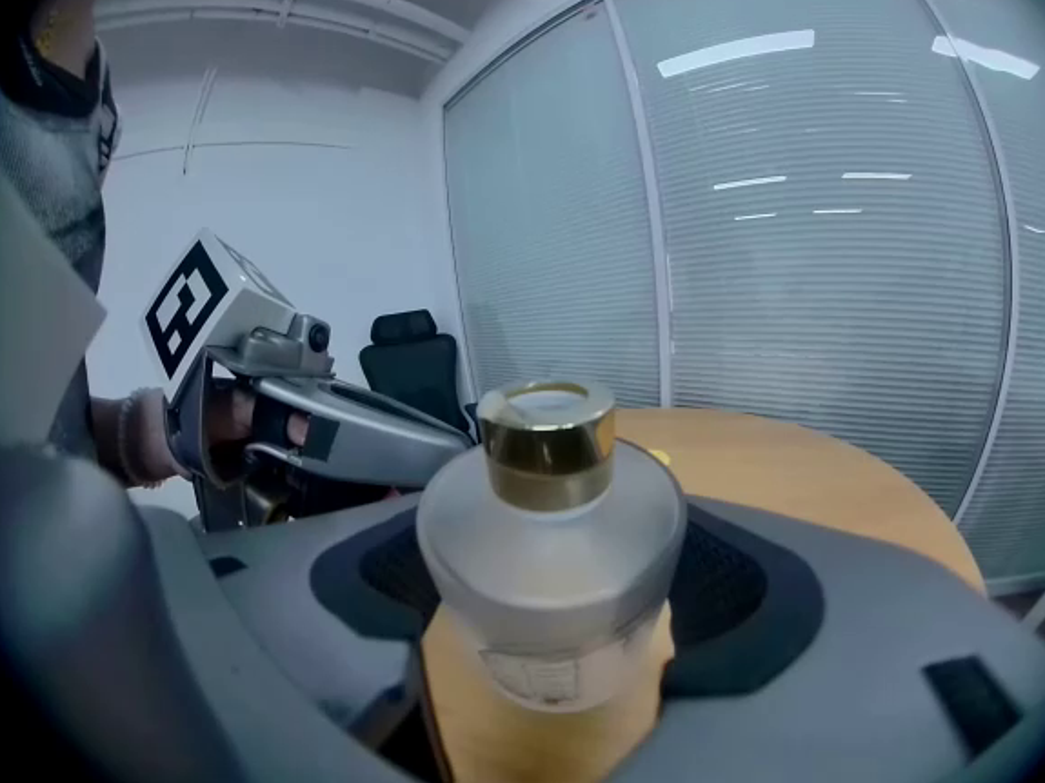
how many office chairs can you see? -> There is one office chair in view.
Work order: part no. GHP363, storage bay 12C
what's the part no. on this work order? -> The part number is GHP363.
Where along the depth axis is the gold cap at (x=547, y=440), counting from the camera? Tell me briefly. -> Around 6.0 cm.
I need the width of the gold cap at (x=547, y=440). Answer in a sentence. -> I'd estimate 3.3 cm.
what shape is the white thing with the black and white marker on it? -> A cube
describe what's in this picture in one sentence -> A frosted bottle with a shiny metallic collar is held between gray gripper jaws over a wooden table, with a person's hand in a second gripper device on the left and blinds behind glass panels in the background.
